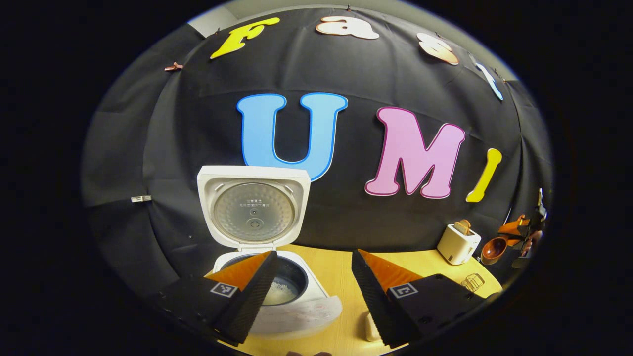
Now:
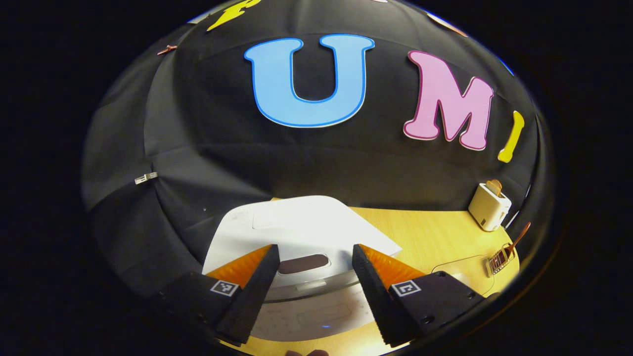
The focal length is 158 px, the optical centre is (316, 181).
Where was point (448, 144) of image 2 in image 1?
[409, 197]
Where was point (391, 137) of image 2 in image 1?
[355, 193]
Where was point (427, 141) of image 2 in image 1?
[387, 196]
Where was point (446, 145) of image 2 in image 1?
[407, 197]
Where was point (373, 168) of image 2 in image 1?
[339, 219]
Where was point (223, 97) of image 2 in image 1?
[216, 144]
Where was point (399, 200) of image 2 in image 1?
[365, 245]
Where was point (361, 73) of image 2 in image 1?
[332, 138]
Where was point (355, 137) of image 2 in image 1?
[323, 193]
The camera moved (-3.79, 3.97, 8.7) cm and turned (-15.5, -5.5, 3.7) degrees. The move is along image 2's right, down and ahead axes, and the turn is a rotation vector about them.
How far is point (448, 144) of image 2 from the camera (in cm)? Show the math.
Match in image 1: (409, 197)
Lens distortion: too large to triangulate
Estimated depth ≈ 34.8 cm
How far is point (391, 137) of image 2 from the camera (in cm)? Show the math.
Match in image 1: (355, 193)
Lens distortion: too large to triangulate
Estimated depth ≈ 38.1 cm
